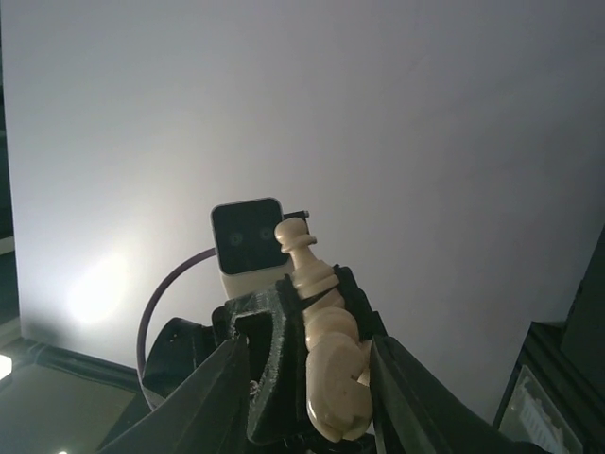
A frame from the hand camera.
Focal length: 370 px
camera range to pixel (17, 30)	60.0 centimeters
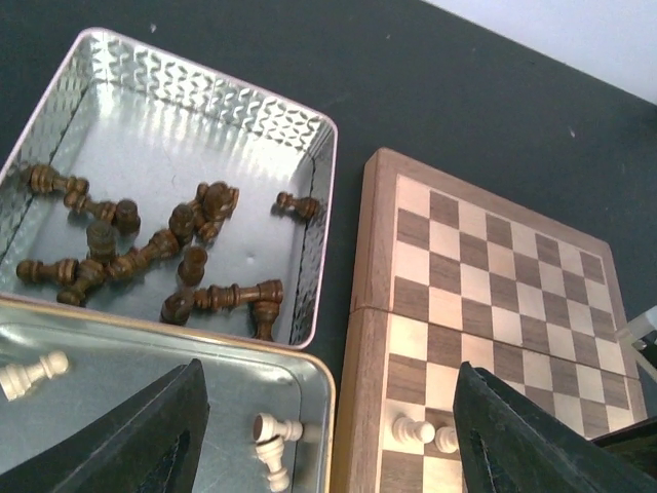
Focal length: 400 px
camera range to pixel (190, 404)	8.5 centimeters
